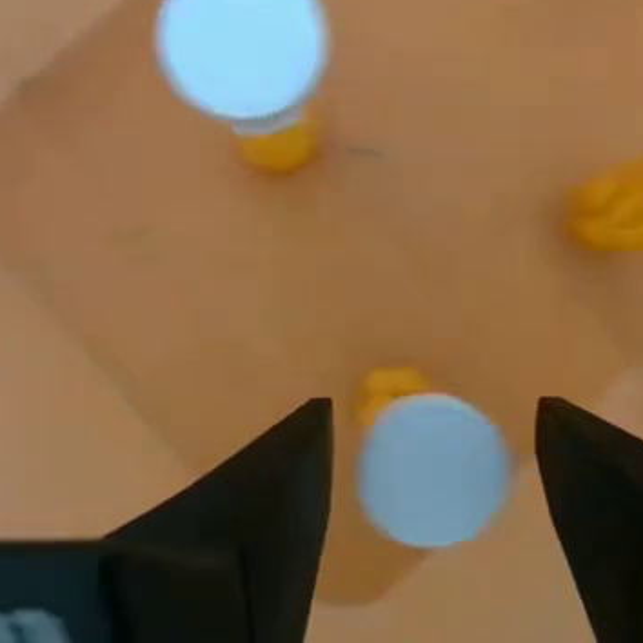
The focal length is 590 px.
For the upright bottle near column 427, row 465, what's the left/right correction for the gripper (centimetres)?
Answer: Left 0.2 cm
